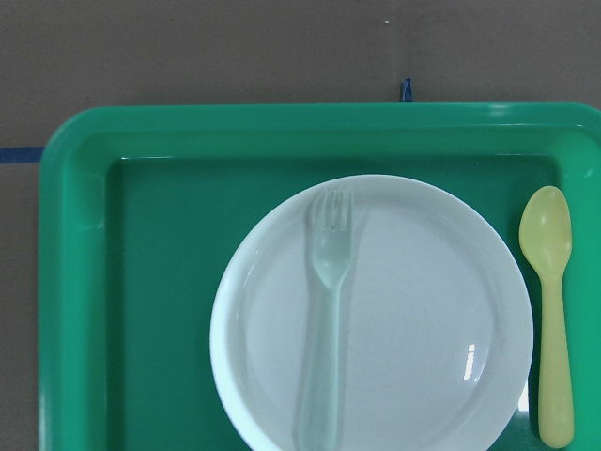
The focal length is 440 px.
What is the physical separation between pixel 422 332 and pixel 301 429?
93 millimetres

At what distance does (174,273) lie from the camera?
26.9 centimetres

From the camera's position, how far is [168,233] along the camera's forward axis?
26.9 cm

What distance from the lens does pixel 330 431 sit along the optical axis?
26.0 cm

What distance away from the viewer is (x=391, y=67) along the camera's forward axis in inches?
10.82

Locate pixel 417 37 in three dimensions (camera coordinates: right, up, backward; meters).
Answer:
(0.074, 0.120, -0.276)

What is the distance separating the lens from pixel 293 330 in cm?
26.4

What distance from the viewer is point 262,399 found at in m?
0.261

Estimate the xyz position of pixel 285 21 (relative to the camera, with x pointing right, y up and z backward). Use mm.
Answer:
(-10, 129, -273)

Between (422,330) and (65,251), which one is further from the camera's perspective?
(422,330)

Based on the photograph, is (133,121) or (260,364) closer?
(133,121)

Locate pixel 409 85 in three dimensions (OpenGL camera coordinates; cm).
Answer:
(6.9, 9.0, -27.5)

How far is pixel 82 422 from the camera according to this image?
0.248 m

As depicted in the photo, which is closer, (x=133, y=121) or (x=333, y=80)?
(x=133, y=121)

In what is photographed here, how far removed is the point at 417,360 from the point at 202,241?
0.150 meters

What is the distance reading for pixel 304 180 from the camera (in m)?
0.271

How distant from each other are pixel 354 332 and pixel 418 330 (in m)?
0.039

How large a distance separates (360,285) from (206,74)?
0.161 meters

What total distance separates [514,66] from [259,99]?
163 mm

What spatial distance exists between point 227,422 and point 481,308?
17.0cm

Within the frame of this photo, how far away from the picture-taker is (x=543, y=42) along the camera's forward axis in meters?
0.277
